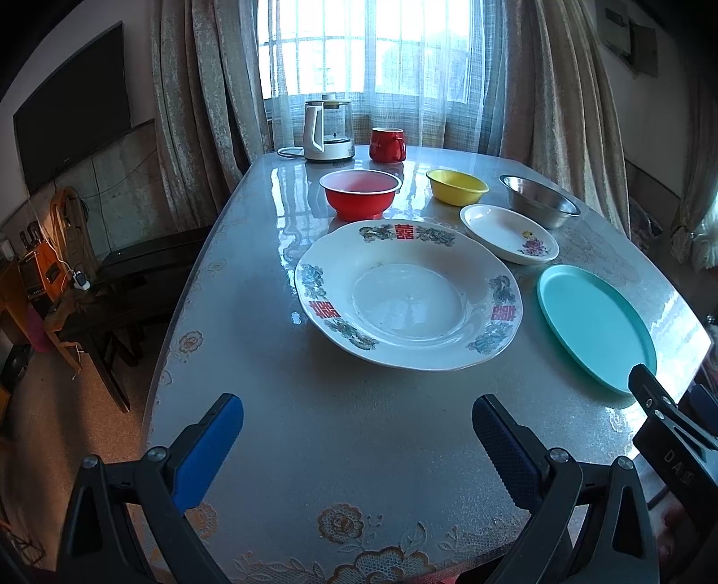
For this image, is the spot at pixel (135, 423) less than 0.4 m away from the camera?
no
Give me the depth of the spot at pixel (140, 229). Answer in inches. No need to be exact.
around 44 in
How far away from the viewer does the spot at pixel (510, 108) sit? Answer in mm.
around 806 mm
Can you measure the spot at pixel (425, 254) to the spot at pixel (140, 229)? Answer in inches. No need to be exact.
around 61 in
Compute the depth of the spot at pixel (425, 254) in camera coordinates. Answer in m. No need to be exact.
around 0.30 m
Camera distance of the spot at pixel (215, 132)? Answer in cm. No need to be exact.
around 76 cm
